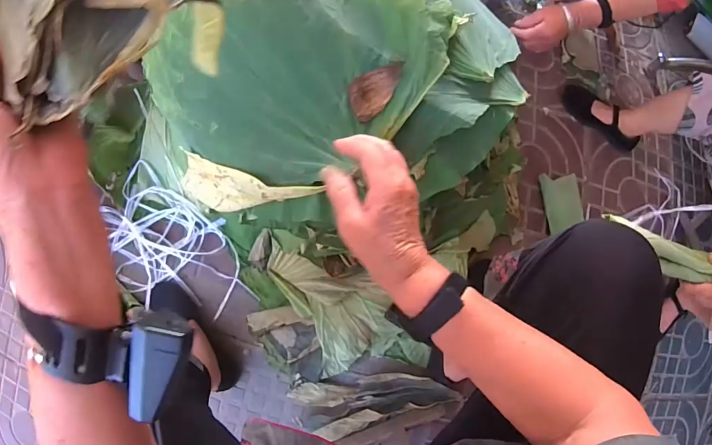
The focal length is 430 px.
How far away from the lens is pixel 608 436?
26.5 cm

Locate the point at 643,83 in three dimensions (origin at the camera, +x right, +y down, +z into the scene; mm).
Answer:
(886, -382, 1022)

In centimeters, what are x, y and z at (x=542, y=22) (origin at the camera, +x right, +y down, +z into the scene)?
(34.4, -33.9, 64.5)

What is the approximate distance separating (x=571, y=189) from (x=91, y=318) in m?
0.931

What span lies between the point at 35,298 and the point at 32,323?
18 mm

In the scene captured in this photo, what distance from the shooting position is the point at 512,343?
0.326 metres

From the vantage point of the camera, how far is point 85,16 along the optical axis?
0.173 meters

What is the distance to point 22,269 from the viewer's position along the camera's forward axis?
0.177m

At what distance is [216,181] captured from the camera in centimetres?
50.7

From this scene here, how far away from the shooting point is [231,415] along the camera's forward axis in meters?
0.770

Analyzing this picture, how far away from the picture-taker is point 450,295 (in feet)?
1.127

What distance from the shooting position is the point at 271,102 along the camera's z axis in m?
0.468

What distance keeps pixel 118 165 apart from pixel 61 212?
2.284 feet

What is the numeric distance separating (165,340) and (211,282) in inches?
24.24

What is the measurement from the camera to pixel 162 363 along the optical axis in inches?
8.33

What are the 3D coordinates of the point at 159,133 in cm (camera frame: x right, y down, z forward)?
(-37.5, -16.9, 74.3)
